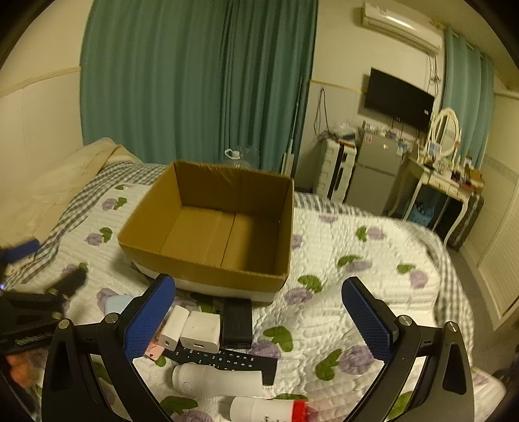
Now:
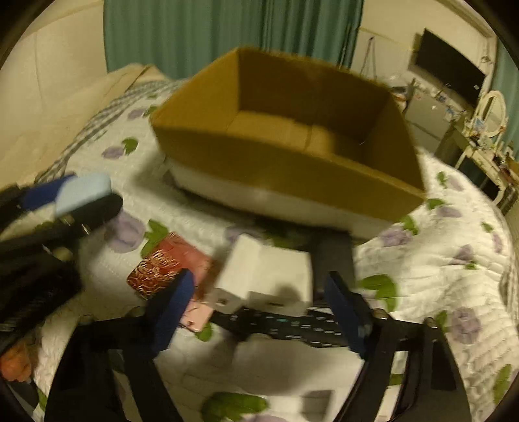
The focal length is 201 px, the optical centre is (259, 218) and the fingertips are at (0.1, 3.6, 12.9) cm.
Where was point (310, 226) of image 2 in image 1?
[224, 297]
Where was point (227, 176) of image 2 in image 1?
[165, 273]
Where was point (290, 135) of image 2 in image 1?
[216, 230]
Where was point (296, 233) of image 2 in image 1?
[217, 301]
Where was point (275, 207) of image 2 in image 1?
[196, 288]
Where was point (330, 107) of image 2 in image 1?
[247, 200]
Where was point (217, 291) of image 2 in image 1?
[163, 337]
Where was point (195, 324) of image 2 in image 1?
[154, 355]
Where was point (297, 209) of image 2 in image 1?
[210, 289]
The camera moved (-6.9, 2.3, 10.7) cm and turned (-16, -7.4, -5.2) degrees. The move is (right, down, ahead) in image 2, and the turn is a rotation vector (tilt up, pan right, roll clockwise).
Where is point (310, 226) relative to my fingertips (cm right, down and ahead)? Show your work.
Match in image 1: (224, 297)
Lens distortion: too large to triangulate
Estimated depth ≈ 18.2 cm
Right of the camera ≈ 4.8 cm
Down from the camera ≈ 0.7 cm
Offset = (right, down, depth) - fingertips = (4.8, 0.7, 18.2) - (0.1, 3.6, 12.9) = (4.7, -2.9, 5.3) cm
Between the fingers? no
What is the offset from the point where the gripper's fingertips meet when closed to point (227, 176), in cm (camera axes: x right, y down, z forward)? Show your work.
Match in image 1: (165, 273)
Lens distortion: too large to triangulate
Estimated depth ≈ 14.7 cm
Right of the camera = (x - centre x) * depth / focal length = (227 - 259) * 14.7 / 201 = -2.3 cm
Down from the camera = (y - centre y) * depth / focal length = (176 - 218) * 14.7 / 201 = -3.1 cm
Offset = (right, down, depth) - fingertips = (-2.3, -3.1, 14.7) - (0.1, 3.6, 12.9) = (-2.4, -6.7, 1.8) cm
Between the fingers? no
